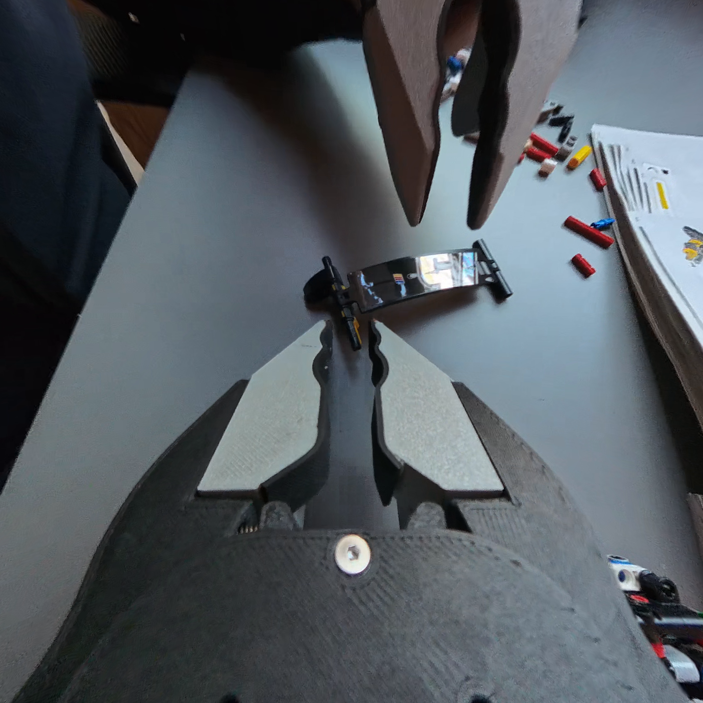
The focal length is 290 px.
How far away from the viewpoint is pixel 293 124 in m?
0.22

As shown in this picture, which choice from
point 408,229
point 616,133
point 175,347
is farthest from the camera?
point 616,133

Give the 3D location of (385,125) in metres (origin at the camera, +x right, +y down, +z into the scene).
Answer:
(0.012, -0.082, 0.106)

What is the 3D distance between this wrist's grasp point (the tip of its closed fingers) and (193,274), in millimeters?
102

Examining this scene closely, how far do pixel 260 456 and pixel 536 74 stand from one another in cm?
14.8

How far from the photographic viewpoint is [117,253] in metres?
0.18

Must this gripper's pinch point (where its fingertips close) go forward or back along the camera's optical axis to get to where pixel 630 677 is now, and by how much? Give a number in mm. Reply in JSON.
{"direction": "back", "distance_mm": 113}

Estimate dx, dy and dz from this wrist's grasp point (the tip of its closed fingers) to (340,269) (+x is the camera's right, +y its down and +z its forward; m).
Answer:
(-0.006, -0.036, 0.028)

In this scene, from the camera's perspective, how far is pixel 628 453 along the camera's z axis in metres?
0.15

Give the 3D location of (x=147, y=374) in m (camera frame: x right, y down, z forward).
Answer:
(-0.108, 0.012, 0.157)

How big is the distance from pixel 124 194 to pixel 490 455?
29.3 centimetres

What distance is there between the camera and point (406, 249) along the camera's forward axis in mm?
186

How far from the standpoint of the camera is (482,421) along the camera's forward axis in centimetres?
8.1

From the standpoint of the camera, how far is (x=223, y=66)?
0.786ft

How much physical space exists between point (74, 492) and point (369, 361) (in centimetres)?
15.3

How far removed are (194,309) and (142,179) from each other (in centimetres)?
10.9

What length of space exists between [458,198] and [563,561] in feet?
0.68

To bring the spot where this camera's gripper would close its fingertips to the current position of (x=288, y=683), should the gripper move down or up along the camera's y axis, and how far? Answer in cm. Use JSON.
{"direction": "down", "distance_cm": 5.6}

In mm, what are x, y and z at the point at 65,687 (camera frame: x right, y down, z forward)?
(-38, 45, 40)

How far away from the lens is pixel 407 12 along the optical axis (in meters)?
0.09

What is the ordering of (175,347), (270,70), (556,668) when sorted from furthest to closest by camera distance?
(270,70), (175,347), (556,668)

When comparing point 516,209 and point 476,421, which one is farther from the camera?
point 516,209

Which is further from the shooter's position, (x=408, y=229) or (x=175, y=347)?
(x=408, y=229)

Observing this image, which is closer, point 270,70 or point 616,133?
point 616,133

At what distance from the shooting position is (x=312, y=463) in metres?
0.07

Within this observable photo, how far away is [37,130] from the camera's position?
14.7 cm

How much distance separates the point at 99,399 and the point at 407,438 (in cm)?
16.3
